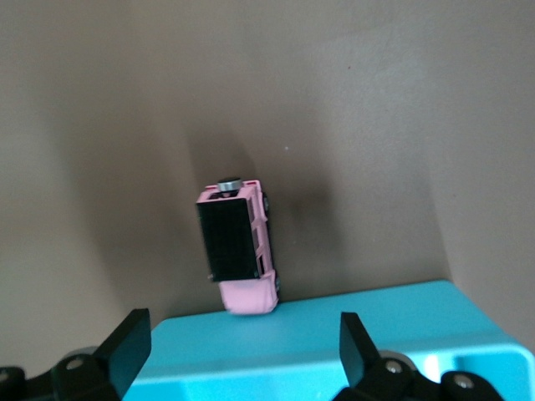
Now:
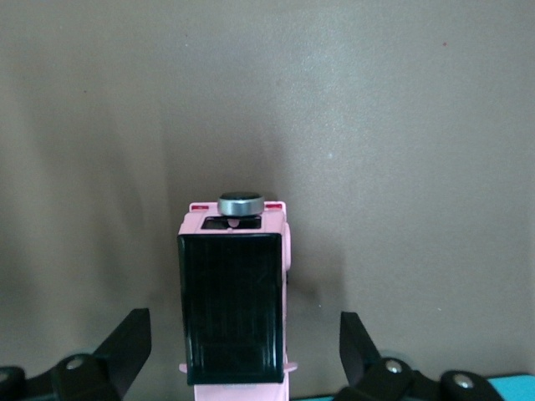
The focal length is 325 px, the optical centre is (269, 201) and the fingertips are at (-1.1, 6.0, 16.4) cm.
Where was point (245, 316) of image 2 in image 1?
[233, 243]
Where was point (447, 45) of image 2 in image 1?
[351, 68]
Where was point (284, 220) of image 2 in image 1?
[256, 190]
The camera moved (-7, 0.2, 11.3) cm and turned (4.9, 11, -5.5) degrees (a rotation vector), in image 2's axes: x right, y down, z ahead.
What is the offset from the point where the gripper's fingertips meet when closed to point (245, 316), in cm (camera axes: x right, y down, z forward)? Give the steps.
Same point in image 1: (233, 243)
Lens distortion: small
With the camera's turn undone = (233, 243) rotated by (-4.9, -11, 5.5) degrees = (161, 267)
Disparity in x = 161 - 245 = -84 px
Pixels from centre = 161 - 269 = -108 px
Depth = (focal length * move right - pixels from centre * move ahead) / disparity = (325 * (-7) - (-108) * 11.3) / (-84) = (-2275 - (-1220.4)) / (-84) = -1054.6 / (-84) = 12.6 cm
Right of the camera = (x - centre x) * depth / focal length = (245 - 269) * 12.6 / 325 = -0.9 cm
Down from the camera = (y - centre y) * depth / focal length = (316 - 201) * 12.6 / 325 = 4.5 cm
Offset = (right, down, depth) - fingertips = (-0.9, 4.5, 12.6) - (-1.1, 6.0, 16.4) = (0.2, -1.5, -3.8) cm
Between the fingers? no
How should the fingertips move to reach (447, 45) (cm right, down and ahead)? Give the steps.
Same point in image 1: (351, 68)
Lens distortion: small
With the camera's turn undone = (351, 68) rotated by (-4.9, -11, 5.5) degrees = (296, 108)
Disparity in x = 296 - 447 = -151 px
Pixels from centre = 296 - 269 = 27 px
Depth = (focal length * move right - pixels from centre * move ahead) / disparity = (325 * (-7) - 27 * 11.3) / (-151) = (-2275 - 305.1) / (-151) = -2580.1 / (-151) = 17.1 cm
Right of the camera ≈ 9.5 cm
Down from the camera ≈ -8.4 cm
Offset = (right, down, depth) - fingertips = (9.5, -8.4, 17.1) - (-1.1, 6.0, 16.4) = (10.6, -14.4, 0.7) cm
Between the fingers? no
